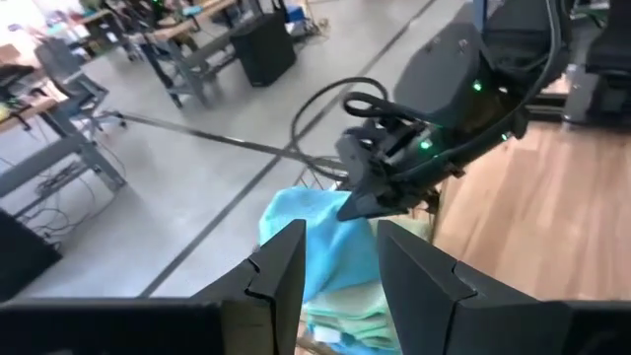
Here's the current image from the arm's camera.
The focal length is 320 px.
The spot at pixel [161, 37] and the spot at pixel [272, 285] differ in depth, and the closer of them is the spot at pixel [272, 285].
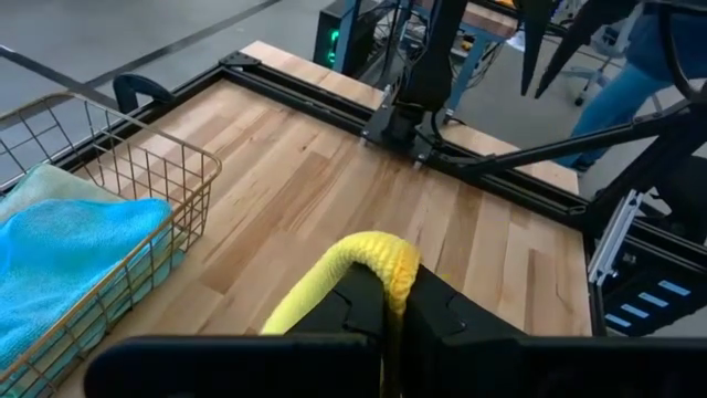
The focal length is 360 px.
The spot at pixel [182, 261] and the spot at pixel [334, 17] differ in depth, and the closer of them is the spot at pixel [182, 261].
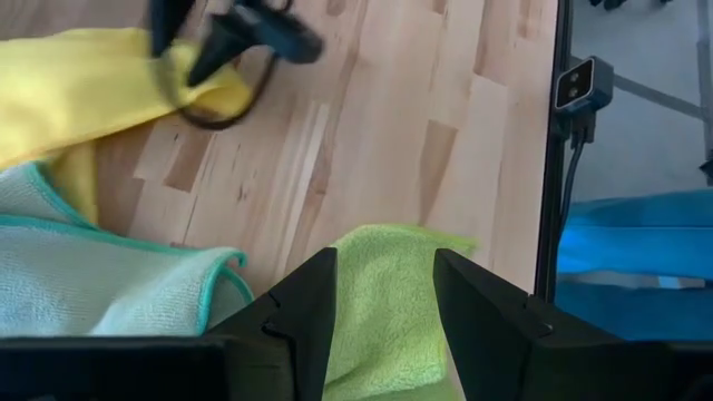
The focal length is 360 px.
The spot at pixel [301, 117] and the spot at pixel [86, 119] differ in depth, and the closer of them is the spot at pixel [86, 119].
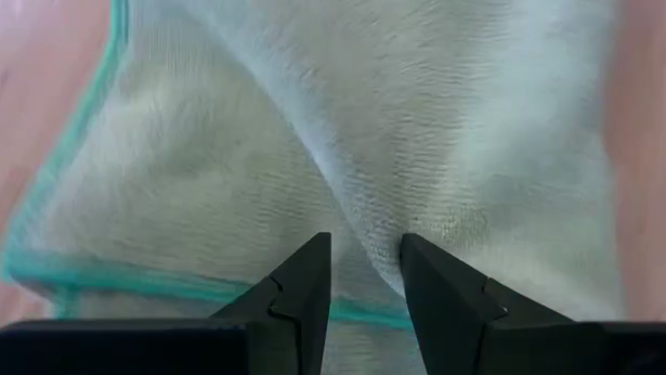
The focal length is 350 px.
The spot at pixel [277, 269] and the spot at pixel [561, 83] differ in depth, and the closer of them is the spot at pixel [277, 269].
